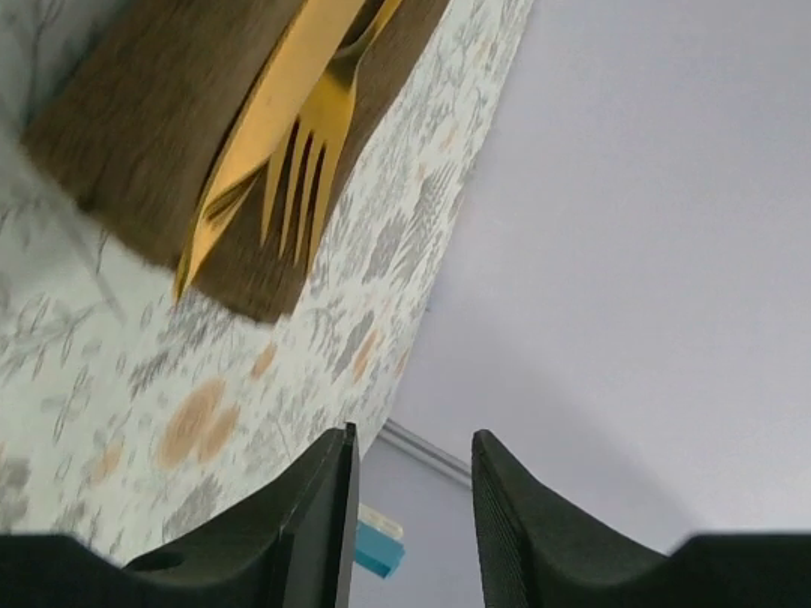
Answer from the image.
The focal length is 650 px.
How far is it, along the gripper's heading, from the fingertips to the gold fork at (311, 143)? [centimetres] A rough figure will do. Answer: ~6 centimetres
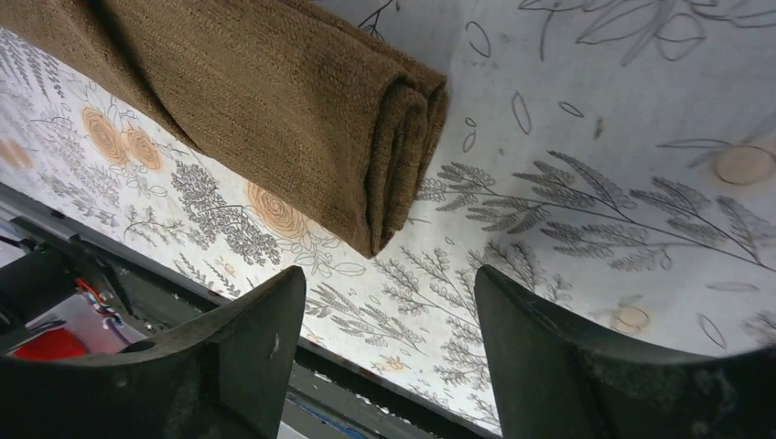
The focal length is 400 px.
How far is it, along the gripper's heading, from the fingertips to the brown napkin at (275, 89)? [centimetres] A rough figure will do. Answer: ~3 centimetres
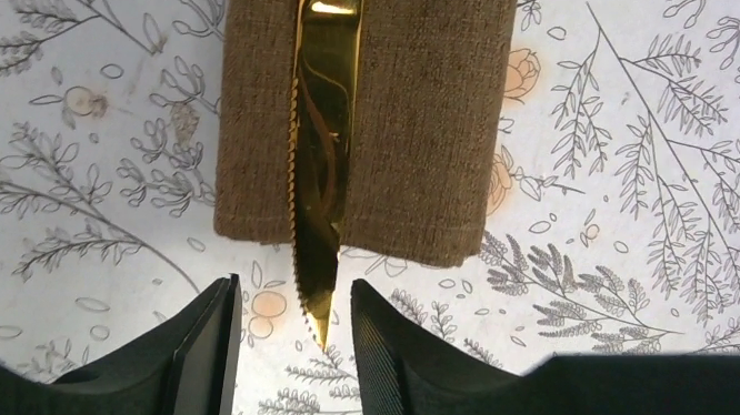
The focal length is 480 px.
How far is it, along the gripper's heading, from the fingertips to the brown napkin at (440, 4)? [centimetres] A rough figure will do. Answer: ~5 centimetres
